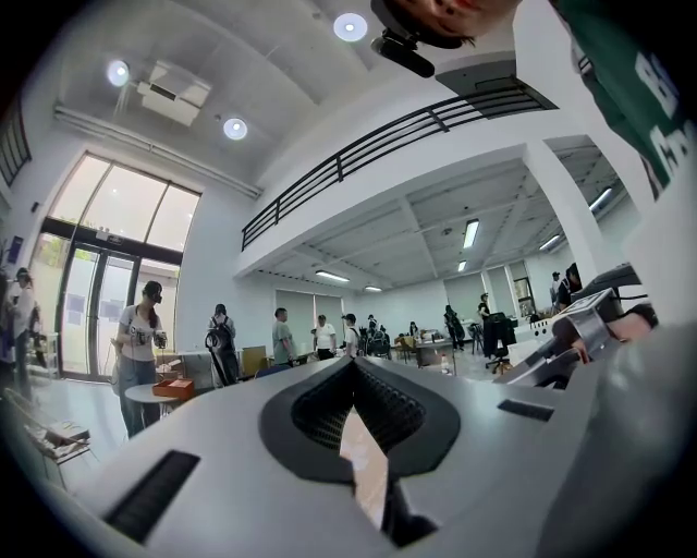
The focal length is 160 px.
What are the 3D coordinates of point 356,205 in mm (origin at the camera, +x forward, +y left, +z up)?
(1723, -72, 802)

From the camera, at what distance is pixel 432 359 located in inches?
125.18

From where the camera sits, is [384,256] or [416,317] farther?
[416,317]

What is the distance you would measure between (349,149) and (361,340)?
3180mm

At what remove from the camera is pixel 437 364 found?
309.7 centimetres

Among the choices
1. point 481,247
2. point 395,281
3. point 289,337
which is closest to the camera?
point 289,337

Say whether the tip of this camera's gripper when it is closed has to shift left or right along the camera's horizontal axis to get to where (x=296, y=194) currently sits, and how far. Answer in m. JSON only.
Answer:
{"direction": "left", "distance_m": 0.977}

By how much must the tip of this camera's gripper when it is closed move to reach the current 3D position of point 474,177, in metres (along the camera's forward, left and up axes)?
(1.470, -1.543, 1.320)

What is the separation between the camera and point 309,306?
5.251 m

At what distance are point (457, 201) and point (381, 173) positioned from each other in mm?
1309

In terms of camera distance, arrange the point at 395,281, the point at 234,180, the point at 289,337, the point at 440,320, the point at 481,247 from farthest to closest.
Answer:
the point at 395,281 > the point at 440,320 > the point at 481,247 > the point at 234,180 > the point at 289,337

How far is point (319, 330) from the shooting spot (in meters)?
3.514

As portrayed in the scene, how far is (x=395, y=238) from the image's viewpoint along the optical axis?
107.75 inches

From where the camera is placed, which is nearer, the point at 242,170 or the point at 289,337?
the point at 289,337

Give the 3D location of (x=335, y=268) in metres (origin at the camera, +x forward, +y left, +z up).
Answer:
(4.032, 0.348, 0.237)

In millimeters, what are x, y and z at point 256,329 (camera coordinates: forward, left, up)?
(3530, 2229, -1227)

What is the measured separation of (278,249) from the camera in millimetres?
2421

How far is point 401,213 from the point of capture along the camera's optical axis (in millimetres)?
2281

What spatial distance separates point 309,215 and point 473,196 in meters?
2.362

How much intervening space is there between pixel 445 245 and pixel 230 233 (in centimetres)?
520.2

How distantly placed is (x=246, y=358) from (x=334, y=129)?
5.069 m

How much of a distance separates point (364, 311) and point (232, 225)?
5.048m

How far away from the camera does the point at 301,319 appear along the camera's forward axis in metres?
4.830

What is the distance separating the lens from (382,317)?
238.01 inches

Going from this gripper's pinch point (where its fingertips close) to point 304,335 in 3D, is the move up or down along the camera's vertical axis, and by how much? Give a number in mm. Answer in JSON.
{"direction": "down", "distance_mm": 1675}

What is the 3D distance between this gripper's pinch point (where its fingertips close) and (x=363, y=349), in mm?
2850

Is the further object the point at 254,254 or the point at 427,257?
the point at 427,257
